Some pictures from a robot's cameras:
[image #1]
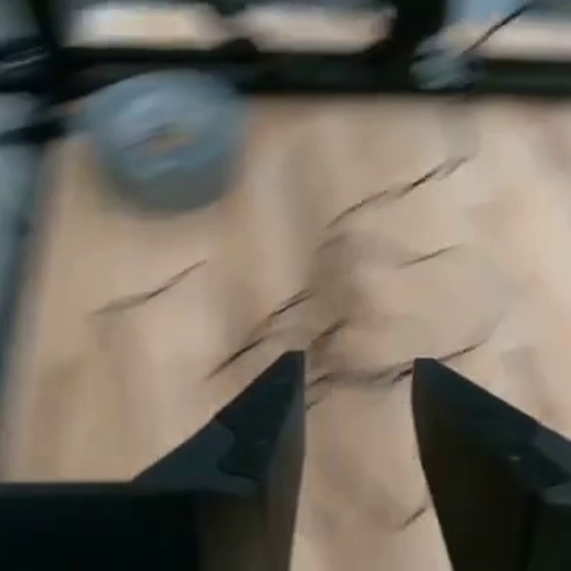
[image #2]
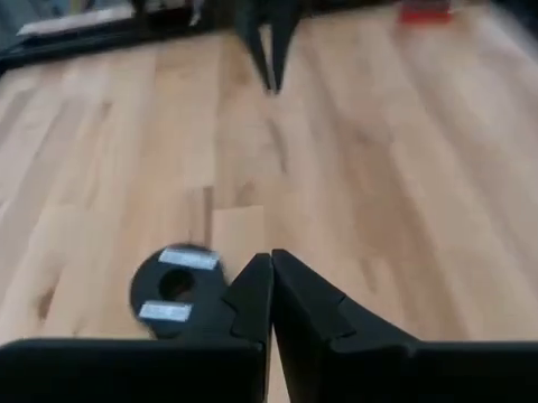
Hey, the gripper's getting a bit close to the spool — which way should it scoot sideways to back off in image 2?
Right.
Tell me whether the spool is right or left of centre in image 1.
Left.
